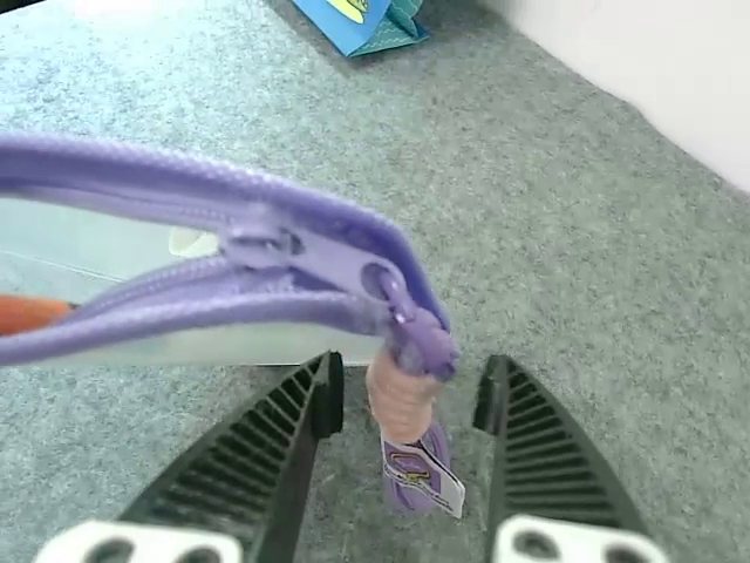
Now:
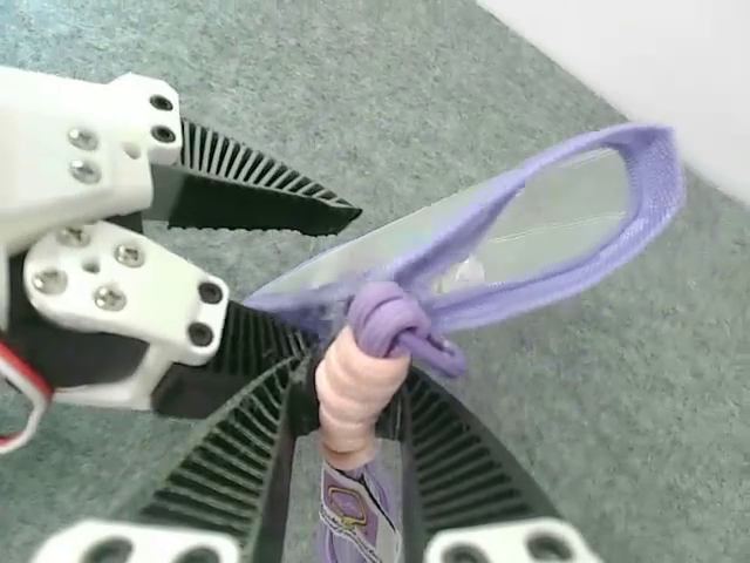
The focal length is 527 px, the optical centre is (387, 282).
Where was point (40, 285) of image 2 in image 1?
out of view
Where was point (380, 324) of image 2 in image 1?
moved
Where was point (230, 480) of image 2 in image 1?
on the gripper
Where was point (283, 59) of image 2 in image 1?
[504, 264]
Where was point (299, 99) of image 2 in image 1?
[522, 319]
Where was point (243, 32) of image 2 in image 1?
[461, 229]
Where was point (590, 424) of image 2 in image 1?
out of view
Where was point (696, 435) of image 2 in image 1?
out of view
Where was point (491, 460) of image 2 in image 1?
on the gripper
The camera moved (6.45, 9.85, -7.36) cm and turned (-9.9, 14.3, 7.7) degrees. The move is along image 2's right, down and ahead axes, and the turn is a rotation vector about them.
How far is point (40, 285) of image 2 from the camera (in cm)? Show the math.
Same point in image 1: out of view, so can't triangulate
Estimated depth ≈ 10.5 cm
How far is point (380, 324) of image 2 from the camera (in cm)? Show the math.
Same point in image 1: it moved, so can't triangulate
Estimated depth ≈ 10.2 cm
